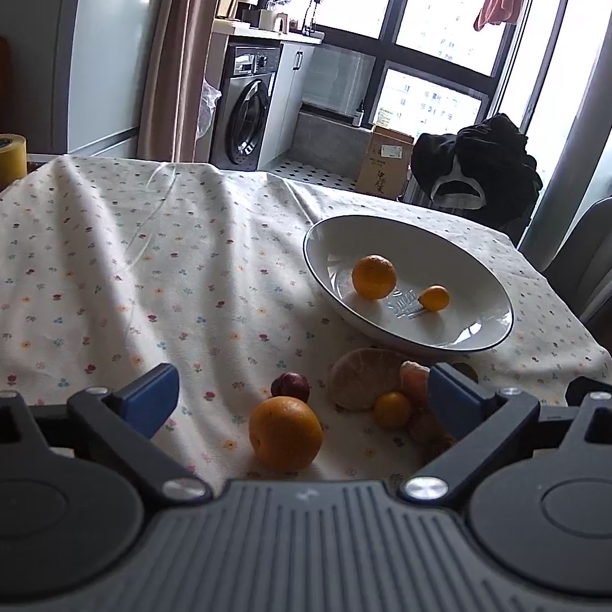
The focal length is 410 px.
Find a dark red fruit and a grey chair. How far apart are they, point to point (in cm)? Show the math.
Dark red fruit: pixel (290, 385), depth ≈ 24.8 cm
Grey chair: pixel (611, 255), depth ≈ 97.3 cm
Difference in the image plane ≈ 92.3 cm
Depth difference = 97.3 - 24.8 = 72.5 cm
Straight-line distance = √(difference in the image plane² + depth difference²) = √(92.3² + 72.5²) = 117.4 cm
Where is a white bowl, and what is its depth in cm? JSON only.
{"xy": [478, 282], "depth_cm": 39.9}
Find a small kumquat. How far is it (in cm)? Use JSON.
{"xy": [434, 298], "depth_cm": 37.0}
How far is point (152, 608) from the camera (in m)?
0.034
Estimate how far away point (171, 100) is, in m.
1.138
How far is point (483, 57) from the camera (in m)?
2.327
